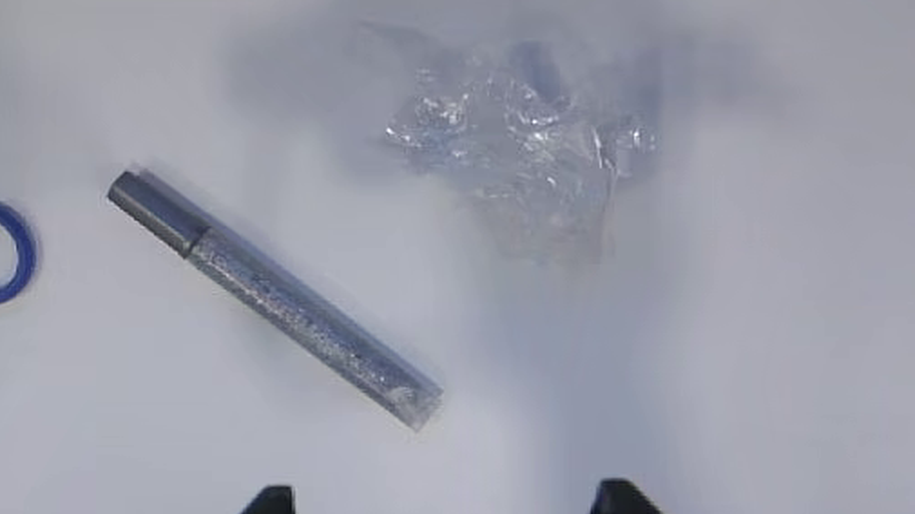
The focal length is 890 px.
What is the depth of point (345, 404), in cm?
31.4
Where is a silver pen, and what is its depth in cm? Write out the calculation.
Pixel: (223, 257)
Edge pixels: (119, 177), (432, 412)
Size in the image = √((432 - 119)² + (412 - 177)²) = 391 px
True size ≈ 13.0 cm
Distance = focal length × true size / size in the image = 890 × 13.0 / 391 = 29.6 cm
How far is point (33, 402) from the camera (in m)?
0.316
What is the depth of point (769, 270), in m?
0.303
